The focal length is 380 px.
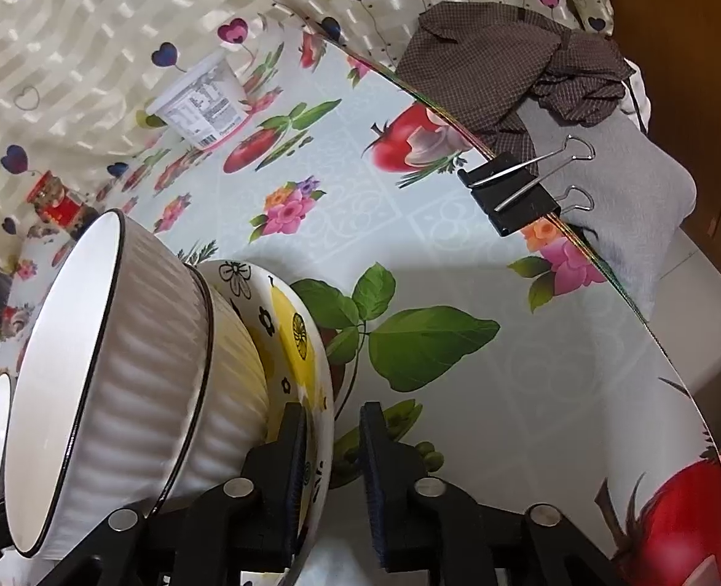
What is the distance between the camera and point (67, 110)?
47.0 centimetres

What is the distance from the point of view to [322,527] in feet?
0.392

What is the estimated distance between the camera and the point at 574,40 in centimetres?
38.3

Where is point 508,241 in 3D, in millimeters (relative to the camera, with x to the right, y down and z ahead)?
(64, -23, 154)

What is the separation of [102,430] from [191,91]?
383mm

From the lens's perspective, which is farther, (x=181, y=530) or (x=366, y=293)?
(x=366, y=293)

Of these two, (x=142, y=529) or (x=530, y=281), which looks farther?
(x=530, y=281)

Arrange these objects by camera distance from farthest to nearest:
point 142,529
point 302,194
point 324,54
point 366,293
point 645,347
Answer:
point 324,54 > point 302,194 > point 366,293 > point 645,347 > point 142,529

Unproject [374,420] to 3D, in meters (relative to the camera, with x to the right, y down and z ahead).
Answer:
(0.004, 0.036, 0.103)

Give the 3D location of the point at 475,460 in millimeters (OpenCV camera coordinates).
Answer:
(39, 54, 111)

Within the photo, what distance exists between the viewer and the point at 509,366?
4.89 inches

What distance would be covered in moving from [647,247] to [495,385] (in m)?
0.389

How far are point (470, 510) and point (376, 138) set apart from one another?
23.2 centimetres

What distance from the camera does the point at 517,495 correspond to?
9.8 cm

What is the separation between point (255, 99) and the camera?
439mm

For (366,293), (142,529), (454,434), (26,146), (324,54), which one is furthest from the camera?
(26,146)

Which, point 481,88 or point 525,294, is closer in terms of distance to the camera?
point 525,294

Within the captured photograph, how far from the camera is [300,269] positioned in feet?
0.669

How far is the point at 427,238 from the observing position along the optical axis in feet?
0.576

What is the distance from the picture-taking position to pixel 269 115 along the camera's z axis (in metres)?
0.371

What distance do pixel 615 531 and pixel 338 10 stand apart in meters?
0.693

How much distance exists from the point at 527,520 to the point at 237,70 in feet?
2.342

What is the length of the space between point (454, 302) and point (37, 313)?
679mm
